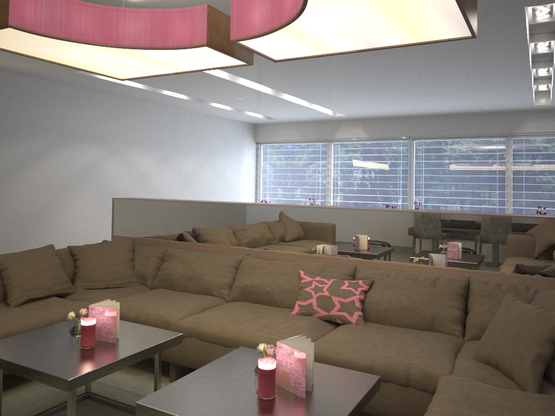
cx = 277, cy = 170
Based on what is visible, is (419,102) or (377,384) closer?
(377,384)

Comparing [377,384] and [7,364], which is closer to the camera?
[377,384]

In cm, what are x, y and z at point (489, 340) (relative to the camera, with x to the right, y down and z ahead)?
(92, 73, 207)

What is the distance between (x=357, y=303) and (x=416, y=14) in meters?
1.53

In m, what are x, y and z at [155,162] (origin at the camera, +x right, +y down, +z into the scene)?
(-2.10, -0.13, 8.25)

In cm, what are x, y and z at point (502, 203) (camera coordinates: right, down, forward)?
(407, 60, 869)

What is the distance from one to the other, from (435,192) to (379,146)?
1436 mm

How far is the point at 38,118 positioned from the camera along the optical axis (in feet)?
20.8

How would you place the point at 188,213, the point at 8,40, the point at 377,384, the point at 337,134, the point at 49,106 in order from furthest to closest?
the point at 337,134 > the point at 49,106 > the point at 188,213 > the point at 8,40 > the point at 377,384

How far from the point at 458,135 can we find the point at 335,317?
23.5ft

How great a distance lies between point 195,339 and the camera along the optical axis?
8.65 ft

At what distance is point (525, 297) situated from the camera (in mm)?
2365

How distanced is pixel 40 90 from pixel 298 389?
5.95 m

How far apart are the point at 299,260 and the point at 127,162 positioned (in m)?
5.15

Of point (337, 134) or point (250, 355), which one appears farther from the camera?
point (337, 134)

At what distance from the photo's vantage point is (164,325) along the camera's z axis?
273 centimetres

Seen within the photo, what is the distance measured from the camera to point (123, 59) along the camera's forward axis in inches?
116

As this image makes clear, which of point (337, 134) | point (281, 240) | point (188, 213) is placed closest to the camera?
point (281, 240)

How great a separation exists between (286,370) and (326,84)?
5090mm

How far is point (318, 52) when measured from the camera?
270cm

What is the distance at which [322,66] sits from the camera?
17.9 feet

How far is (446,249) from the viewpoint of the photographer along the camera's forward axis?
9.26 ft

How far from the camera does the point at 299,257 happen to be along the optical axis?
328 cm
